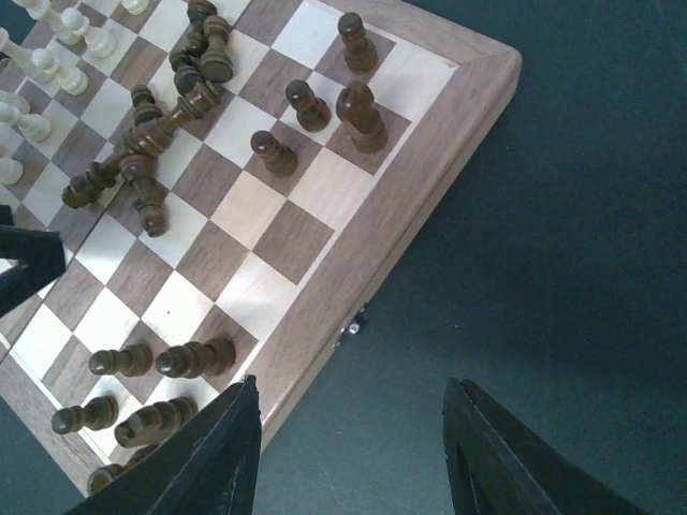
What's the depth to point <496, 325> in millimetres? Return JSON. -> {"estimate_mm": 189}
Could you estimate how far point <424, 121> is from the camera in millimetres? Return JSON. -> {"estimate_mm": 190}
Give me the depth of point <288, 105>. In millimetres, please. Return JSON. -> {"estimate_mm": 210}
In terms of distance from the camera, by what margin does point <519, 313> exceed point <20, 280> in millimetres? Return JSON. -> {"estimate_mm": 48}
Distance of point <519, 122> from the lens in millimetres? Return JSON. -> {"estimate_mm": 203}
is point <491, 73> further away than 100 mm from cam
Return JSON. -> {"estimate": true}
